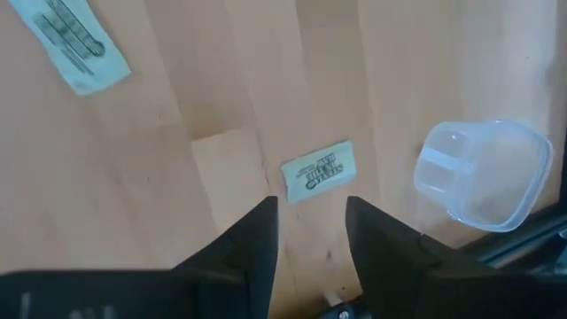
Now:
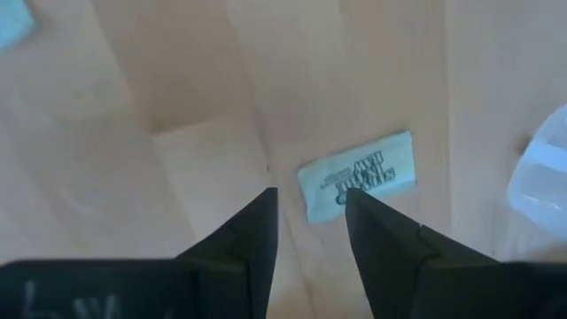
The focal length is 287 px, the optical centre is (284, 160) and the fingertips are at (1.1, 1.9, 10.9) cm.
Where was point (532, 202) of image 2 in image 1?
[429, 188]
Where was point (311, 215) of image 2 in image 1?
[290, 196]
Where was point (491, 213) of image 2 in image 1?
[405, 195]
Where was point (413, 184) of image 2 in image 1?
[355, 175]
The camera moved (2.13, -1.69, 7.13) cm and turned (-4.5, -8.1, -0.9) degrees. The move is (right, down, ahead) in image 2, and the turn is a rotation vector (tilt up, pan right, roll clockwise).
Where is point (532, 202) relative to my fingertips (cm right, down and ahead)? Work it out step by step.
Match in image 1: (429, 188)
Lens distortion: small
With the camera's turn undone = (429, 188) rotated by (4.5, 8.1, 0.9) degrees = (483, 170)
Parallax in x = 483 - 532 = -49 px
Pixels from centre = 483 - 284 = 199 px
Depth = (focal length * move right - pixels from centre * move ahead) / parallax = (287 * 2.13 - 199 * 7.13) / (-49) = (611.31 - 1418.87) / (-49) = -807.56 / (-49) = 16.5 cm
Right of the camera ≈ 14.5 cm
Down from the camera ≈ 2.5 cm
Offset = (right, down, depth) - fingertips = (14.5, 2.5, 16.5) - (1.1, 1.9, 10.9) = (13.4, 0.6, 5.6) cm
Between the fingers? no
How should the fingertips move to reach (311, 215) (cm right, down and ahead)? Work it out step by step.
Match in image 1: (290, 196)
Lens distortion: small
With the camera's turn undone = (290, 196) rotated by (4.5, 8.1, 0.9) degrees = (330, 174)
Parallax in y = 174 - 215 = -41 px
Pixels from centre = 174 - 160 = 14 px
Depth = (focal length * move down - pixels from centre * move ahead) / parallax = (287 * (-1.69) - 14 * 7.13) / (-41) = (-485.03 - 99.82) / (-41) = -584.85 / (-41) = 14.3 cm
Right of the camera = (x - centre x) * depth / focal length = (311 - 284) * 14.3 / 287 = 1.3 cm
Down from the camera = (y - centre y) * depth / focal length = (215 - 160) * 14.3 / 287 = 2.7 cm
Offset = (right, down, depth) - fingertips = (1.3, 2.7, 14.3) - (1.1, 1.9, 10.9) = (0.2, 0.8, 3.4) cm
Between the fingers? no
